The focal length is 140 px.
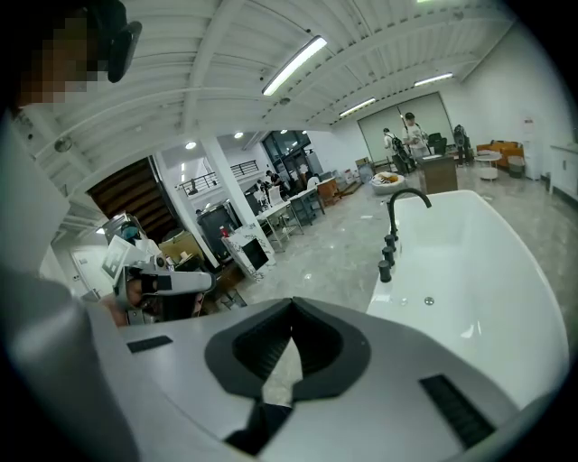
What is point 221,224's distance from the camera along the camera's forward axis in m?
2.397

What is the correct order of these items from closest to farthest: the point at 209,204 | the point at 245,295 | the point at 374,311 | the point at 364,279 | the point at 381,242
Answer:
the point at 374,311, the point at 364,279, the point at 381,242, the point at 245,295, the point at 209,204

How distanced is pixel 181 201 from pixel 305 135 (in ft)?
19.739

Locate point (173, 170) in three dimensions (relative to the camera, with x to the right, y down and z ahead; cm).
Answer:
(-584.8, -313.3, 518.2)

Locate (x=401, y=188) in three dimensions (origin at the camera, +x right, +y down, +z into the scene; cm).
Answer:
(261.3, -107.5, 266.4)

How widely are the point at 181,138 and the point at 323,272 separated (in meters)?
3.031

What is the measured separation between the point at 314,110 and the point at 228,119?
8.392 ft

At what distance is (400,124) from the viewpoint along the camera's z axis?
11.115 feet

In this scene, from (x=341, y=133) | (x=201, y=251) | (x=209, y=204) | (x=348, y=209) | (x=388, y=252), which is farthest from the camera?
(x=209, y=204)

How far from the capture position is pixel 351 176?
5.414 meters

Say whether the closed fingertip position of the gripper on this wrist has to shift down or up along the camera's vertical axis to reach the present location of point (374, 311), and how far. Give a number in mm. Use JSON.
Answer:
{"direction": "down", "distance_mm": 224}

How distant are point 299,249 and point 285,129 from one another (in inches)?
135.75

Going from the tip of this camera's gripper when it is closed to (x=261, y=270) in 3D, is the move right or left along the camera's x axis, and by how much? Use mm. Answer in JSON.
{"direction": "left", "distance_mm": 464}

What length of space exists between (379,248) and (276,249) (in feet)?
6.402

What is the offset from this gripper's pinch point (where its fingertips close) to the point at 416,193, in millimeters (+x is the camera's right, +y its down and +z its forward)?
(543, -223, 347)

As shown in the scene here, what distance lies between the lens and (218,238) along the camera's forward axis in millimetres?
2344

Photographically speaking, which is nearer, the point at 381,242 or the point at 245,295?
the point at 381,242

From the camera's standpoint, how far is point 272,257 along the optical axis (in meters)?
2.204

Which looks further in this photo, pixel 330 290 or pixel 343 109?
pixel 343 109

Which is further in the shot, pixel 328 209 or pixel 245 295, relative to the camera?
pixel 328 209

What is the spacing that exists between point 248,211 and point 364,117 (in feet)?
18.995

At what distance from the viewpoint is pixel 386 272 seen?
1.513 feet

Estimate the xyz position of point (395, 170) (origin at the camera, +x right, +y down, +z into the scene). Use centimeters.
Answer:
(379.9, -229.1, 407.6)

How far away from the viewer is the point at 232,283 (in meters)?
2.153

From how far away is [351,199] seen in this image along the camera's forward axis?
3725 millimetres

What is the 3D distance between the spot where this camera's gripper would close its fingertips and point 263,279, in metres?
2.072

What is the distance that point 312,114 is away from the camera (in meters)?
3.414
